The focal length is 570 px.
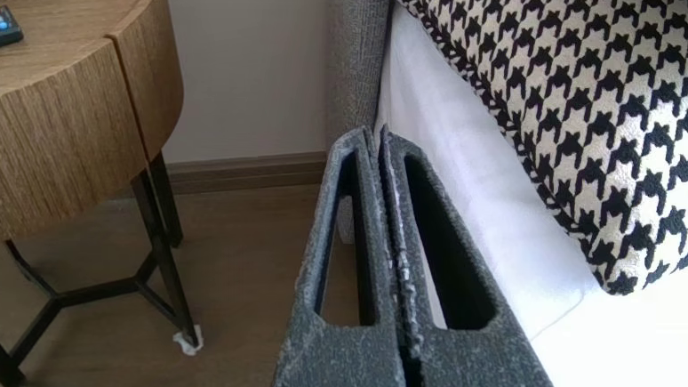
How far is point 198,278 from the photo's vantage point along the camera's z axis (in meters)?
0.983

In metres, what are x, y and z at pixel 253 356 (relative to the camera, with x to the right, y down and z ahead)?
(-0.141, 0.251, 0.895)

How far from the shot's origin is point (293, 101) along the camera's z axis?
3.254 feet

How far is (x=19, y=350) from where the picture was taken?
838mm

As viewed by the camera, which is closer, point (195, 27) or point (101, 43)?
point (101, 43)

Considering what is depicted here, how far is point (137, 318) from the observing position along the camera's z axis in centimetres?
93.1

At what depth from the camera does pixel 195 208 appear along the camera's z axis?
108.0 cm

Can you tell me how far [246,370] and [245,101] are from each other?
44.1 cm

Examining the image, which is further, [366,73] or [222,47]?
[222,47]

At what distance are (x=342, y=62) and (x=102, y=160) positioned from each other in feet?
0.809

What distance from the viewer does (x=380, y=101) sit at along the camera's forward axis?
586 millimetres

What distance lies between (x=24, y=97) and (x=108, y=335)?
584mm

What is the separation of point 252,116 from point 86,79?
1.822ft

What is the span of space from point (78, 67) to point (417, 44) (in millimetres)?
271

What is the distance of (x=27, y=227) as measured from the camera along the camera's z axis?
0.495 m

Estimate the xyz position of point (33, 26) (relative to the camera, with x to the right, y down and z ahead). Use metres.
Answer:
(-0.271, -0.145, 0.480)

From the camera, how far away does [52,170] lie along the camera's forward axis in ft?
1.555

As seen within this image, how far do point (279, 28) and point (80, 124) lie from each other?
459 mm

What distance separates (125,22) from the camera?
0.485m

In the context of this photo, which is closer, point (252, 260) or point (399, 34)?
point (399, 34)

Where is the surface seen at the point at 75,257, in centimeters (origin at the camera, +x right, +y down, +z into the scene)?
(-48.2, 11.4, 101.0)
